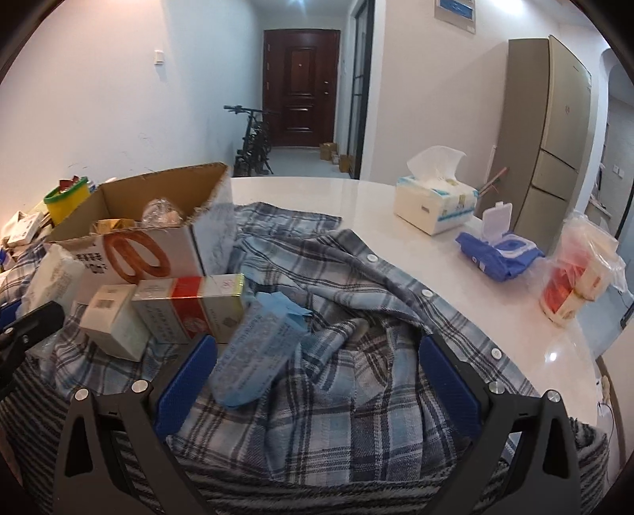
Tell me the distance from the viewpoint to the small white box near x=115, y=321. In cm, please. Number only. 13.0
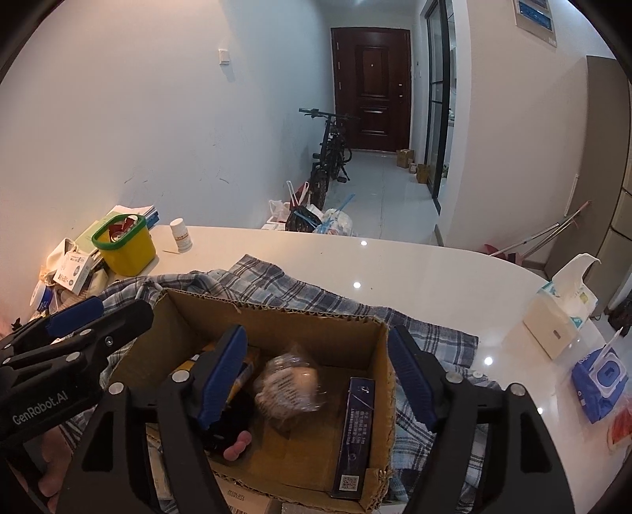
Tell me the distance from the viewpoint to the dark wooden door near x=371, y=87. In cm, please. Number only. 294.5
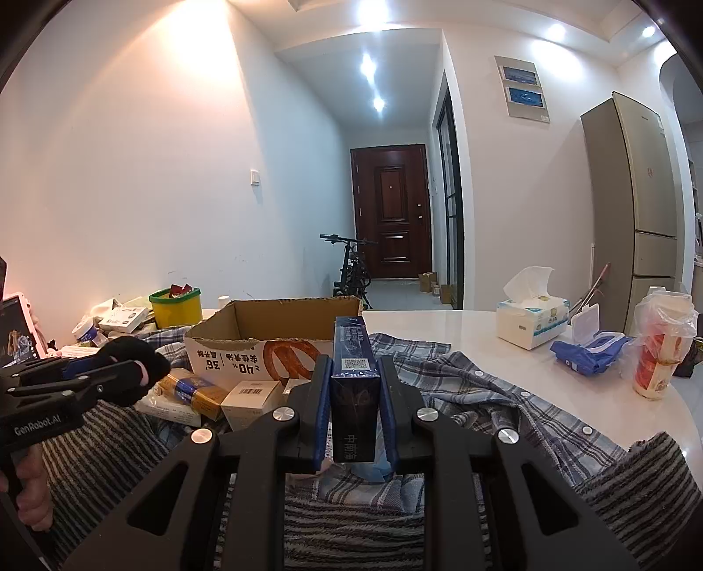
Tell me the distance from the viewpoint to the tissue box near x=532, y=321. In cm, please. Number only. 35.8
